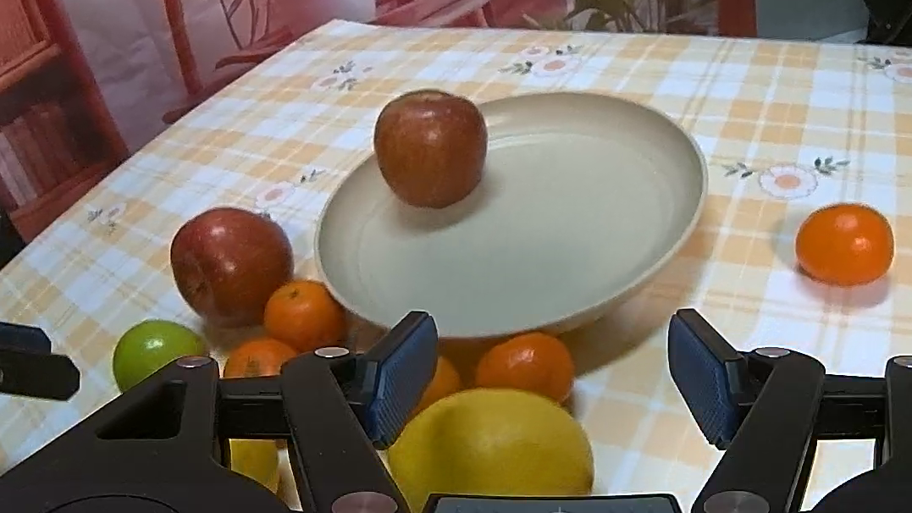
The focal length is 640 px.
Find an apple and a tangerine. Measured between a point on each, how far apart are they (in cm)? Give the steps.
Apple: at (428, 135), depth ~ 31.4 cm
Tangerine: at (846, 245), depth ~ 23.7 cm
Offset in the image plane ~ 18.8 cm
Depth offset = 31.4 - 23.7 = 7.7 cm
Total distance = sqrt(offset in the image plane**2 + depth offset**2) = sqrt(18.8**2 + 7.7**2) = 20.3 cm
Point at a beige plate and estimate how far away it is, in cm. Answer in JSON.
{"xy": [592, 188], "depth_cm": 33.5}
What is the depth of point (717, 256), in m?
0.282
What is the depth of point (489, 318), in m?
0.269
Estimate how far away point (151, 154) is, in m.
0.504
